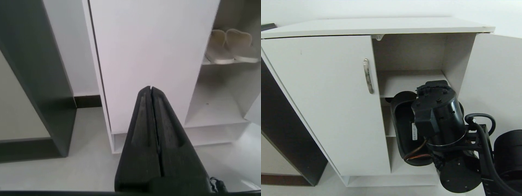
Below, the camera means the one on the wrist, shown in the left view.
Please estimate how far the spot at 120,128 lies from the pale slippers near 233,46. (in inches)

15.4 in

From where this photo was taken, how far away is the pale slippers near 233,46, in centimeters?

47.8 cm

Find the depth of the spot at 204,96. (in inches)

24.7 in

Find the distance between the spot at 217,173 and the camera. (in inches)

22.2 in

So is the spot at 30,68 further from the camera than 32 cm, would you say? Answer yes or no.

yes

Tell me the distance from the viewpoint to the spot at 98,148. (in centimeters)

63.9 cm

